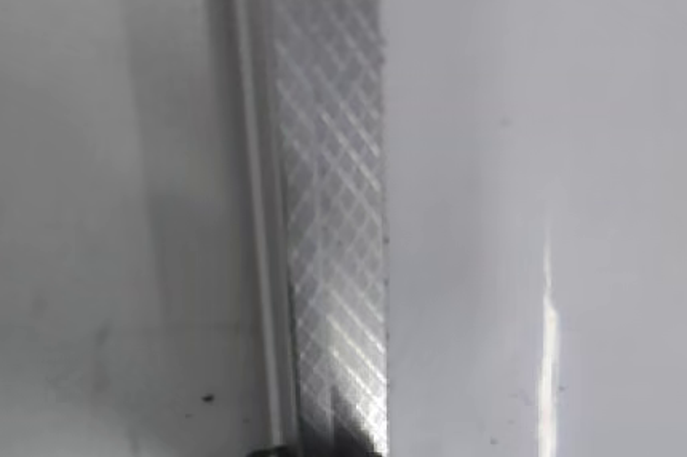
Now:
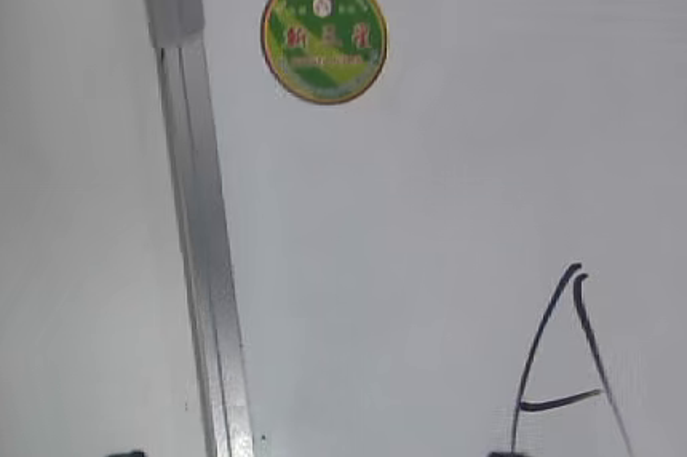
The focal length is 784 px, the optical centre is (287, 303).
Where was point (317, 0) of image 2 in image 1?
out of view
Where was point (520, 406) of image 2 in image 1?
out of view
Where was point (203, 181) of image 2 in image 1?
out of view
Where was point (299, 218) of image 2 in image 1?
out of view
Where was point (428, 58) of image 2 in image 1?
out of view
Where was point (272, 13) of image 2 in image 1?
out of view
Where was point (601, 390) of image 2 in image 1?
out of view
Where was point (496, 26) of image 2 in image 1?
out of view
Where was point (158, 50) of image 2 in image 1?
out of view
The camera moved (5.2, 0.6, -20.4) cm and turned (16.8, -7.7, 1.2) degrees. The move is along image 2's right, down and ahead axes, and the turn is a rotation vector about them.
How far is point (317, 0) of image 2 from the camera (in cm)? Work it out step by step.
In image 1: out of view, so can't triangulate
Depth ≈ 32.5 cm
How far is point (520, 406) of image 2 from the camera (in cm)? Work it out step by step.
In image 1: out of view, so can't triangulate
Depth ≈ 35.0 cm
